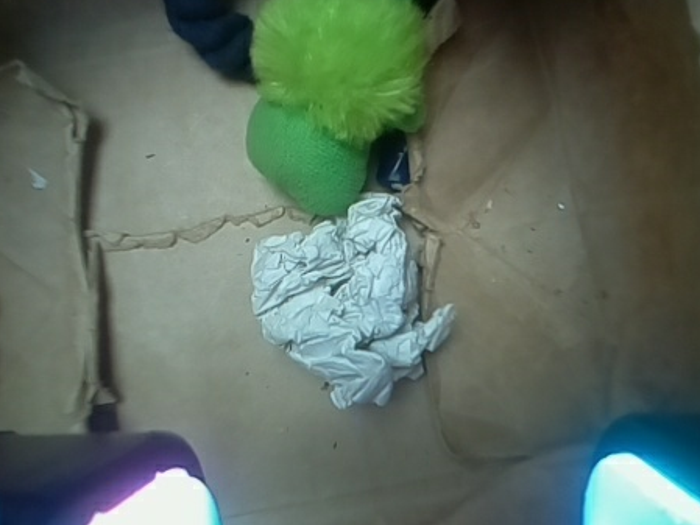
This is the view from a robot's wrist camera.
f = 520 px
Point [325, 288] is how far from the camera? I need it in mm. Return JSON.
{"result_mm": 143}
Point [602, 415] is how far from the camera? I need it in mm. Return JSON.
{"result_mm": 163}
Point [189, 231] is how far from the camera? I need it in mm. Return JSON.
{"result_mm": 169}
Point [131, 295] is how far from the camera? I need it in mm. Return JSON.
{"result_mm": 166}
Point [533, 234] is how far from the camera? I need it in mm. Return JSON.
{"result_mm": 170}
